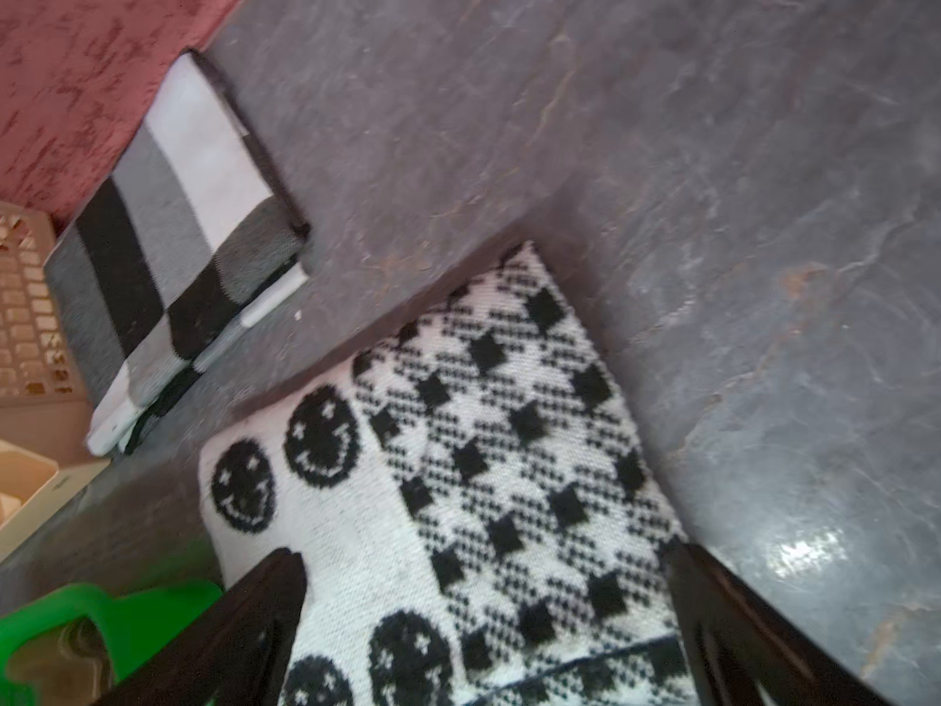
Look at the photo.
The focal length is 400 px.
Give the along-axis distance from the fingertip plane to the scarf @ (474, 489). I need it in millimeters. Number only.

109

distance left right from fingers to the scarf @ (474, 489)? I need it in millimeters.

6 left

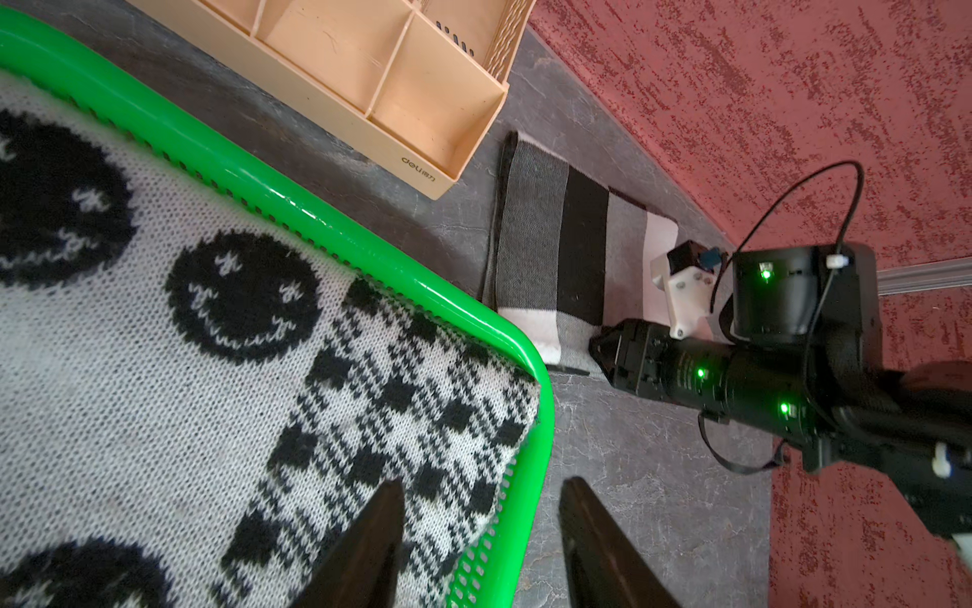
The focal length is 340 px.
Give the along-axis distance from the fingertip plane to the shallow bright green basket @ (316, 211). I need it in millimeters. Number only.

126

distance left right from fingers to the shallow bright green basket @ (316, 211)? I need it in millimeters.

91 left

